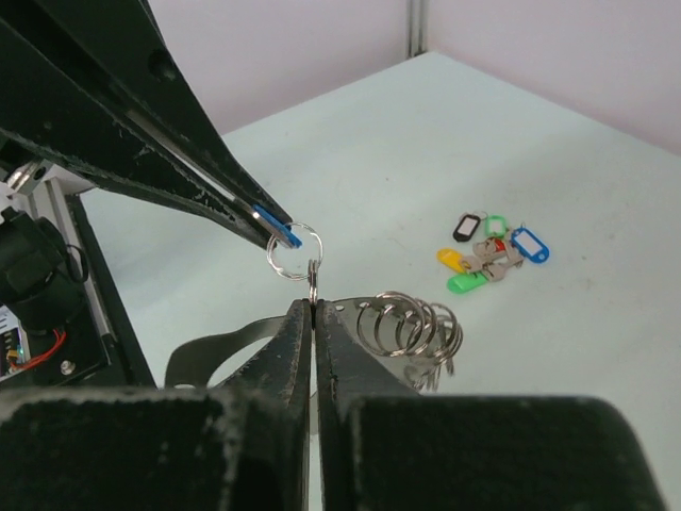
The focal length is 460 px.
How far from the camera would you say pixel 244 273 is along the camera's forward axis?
53.9 cm

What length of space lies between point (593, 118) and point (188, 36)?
63.2cm

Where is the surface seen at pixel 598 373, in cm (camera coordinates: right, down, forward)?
(23.2, 10.6, 42.1)

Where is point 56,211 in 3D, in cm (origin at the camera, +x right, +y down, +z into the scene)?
(-41.5, -6.5, 64.4)

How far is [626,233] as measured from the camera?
536 millimetres

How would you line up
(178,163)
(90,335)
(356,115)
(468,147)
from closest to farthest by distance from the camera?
1. (178,163)
2. (90,335)
3. (468,147)
4. (356,115)

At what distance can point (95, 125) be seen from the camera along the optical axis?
115 millimetres

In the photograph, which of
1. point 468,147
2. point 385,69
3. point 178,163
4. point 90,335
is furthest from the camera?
point 385,69

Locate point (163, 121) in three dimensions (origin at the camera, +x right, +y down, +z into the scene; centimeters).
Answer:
(-5.1, -3.9, 12.9)

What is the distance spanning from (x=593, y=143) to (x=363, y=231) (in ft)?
1.190

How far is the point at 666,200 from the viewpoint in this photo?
0.567 metres

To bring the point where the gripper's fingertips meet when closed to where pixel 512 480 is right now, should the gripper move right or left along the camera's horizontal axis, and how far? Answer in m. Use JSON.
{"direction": "right", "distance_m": 0.020}

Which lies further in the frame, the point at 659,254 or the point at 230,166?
the point at 659,254

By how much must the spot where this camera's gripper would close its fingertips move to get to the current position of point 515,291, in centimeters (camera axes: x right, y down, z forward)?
(19.2, 2.0, 34.2)

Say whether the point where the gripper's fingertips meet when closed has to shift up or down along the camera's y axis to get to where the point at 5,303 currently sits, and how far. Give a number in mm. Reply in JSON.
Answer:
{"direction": "down", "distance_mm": 29}

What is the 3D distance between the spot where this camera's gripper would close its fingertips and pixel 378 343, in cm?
2.3

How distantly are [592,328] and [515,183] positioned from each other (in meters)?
0.230

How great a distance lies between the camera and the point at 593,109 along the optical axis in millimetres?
703

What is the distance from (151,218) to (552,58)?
649 mm

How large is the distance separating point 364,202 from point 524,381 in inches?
11.65

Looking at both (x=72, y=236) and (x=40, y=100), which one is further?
(x=72, y=236)

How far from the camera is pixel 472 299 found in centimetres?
48.8

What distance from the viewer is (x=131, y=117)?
4.94 inches

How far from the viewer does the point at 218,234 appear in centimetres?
58.8

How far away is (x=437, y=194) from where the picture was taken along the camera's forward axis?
60.9cm

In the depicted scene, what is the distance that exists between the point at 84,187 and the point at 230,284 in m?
0.378
